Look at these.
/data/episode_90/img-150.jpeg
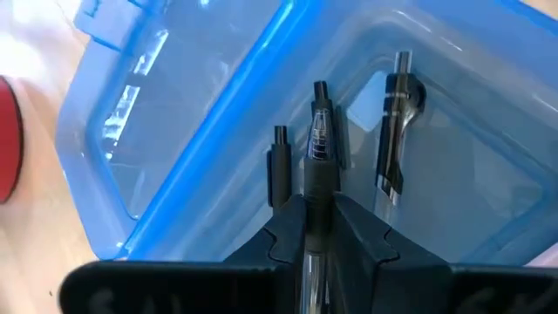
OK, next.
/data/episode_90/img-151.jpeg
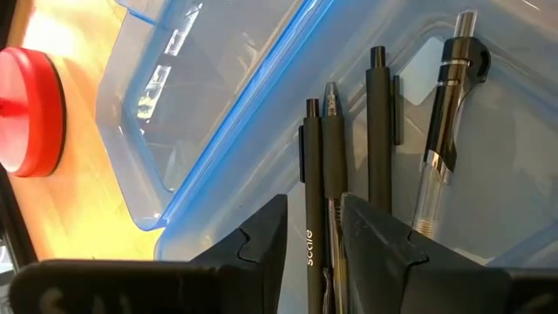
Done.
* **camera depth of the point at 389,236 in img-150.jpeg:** 7.1 cm
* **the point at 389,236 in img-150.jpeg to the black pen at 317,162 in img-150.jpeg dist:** 3.8 cm
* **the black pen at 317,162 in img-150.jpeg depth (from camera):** 10.1 cm
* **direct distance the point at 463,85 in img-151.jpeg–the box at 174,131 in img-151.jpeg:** 17.1 cm
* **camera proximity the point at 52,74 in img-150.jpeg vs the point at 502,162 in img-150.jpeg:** the point at 502,162 in img-150.jpeg
